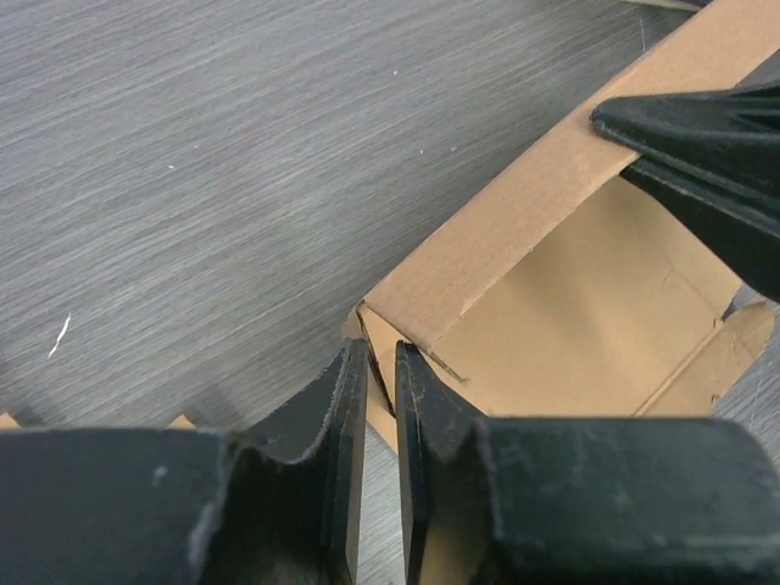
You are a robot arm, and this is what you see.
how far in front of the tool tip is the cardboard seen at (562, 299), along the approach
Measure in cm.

10.8cm

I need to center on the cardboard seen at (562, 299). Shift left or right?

right

